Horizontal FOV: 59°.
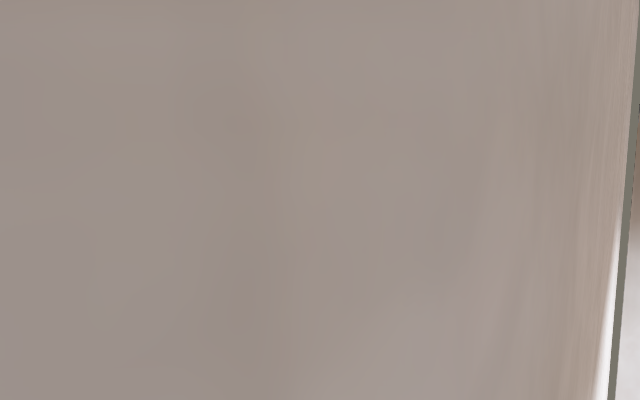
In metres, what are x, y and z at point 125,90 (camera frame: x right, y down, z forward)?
(-0.027, -0.015, 0.079)

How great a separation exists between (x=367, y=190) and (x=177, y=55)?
7.7 cm

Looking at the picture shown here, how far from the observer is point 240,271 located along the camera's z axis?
106mm

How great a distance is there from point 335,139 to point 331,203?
0.050ft

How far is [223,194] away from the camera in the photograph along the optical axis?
0.100 meters

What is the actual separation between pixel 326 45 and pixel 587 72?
69.7 cm

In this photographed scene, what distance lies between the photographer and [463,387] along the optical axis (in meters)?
0.266

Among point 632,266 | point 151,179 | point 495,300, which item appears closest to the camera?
point 151,179

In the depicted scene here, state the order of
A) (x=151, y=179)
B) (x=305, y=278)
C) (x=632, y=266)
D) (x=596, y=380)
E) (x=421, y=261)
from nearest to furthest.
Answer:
(x=151, y=179), (x=305, y=278), (x=421, y=261), (x=596, y=380), (x=632, y=266)

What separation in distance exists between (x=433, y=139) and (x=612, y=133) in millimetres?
1546

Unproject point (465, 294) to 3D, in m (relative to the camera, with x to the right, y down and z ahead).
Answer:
(0.066, 0.043, 0.257)

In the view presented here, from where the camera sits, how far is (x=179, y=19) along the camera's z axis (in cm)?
8.8

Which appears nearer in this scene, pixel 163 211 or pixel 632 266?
pixel 163 211

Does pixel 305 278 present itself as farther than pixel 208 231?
Yes

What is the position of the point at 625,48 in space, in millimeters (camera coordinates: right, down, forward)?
(1060, -526, 1975)

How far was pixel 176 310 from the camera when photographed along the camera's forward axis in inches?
3.61

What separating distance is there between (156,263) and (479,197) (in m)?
0.205

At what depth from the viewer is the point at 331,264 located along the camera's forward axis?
0.139 meters

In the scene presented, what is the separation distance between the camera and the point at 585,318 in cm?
107.9

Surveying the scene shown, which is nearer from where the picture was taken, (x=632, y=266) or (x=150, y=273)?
(x=150, y=273)

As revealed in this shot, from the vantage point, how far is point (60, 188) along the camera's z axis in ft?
0.235

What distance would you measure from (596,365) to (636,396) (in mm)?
2933

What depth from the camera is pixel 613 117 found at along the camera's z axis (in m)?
1.522
